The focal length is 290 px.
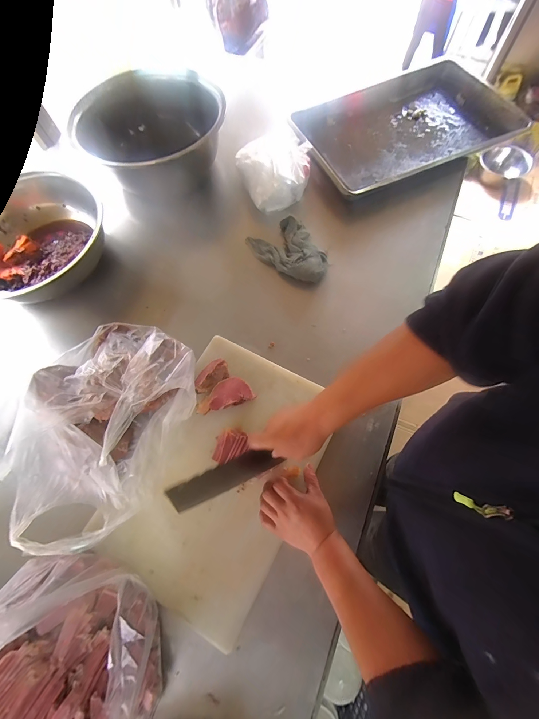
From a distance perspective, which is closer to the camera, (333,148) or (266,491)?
(266,491)

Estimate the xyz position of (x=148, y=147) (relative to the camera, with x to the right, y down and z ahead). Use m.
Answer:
(-0.372, -0.649, 0.884)

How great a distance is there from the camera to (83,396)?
0.50m

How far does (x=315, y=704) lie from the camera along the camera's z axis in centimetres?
42.8

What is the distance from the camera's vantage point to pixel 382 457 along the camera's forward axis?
0.55 meters

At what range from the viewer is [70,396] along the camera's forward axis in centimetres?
50.1

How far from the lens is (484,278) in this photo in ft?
0.99

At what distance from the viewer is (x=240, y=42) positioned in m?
1.35

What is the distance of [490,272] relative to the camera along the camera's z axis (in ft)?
0.98

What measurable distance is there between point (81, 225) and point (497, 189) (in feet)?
7.55

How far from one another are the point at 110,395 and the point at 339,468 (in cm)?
43.2

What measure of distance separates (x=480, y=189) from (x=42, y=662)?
260.6 cm

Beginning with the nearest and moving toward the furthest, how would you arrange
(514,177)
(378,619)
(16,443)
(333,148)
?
1. (378,619)
2. (16,443)
3. (333,148)
4. (514,177)

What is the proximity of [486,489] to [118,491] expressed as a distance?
445 millimetres

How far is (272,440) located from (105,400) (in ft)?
0.97

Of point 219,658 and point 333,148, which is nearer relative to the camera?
point 219,658

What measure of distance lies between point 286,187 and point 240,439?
62.7 centimetres

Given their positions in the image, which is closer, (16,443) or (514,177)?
(16,443)

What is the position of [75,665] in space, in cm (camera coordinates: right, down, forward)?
(-26.3, 41.6, 39.3)

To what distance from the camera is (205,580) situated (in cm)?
48.3

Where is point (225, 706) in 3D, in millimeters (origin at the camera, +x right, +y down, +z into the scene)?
(-65, 518, 431)

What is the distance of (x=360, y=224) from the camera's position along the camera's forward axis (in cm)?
76.9

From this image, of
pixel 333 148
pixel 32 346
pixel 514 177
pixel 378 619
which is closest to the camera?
pixel 378 619
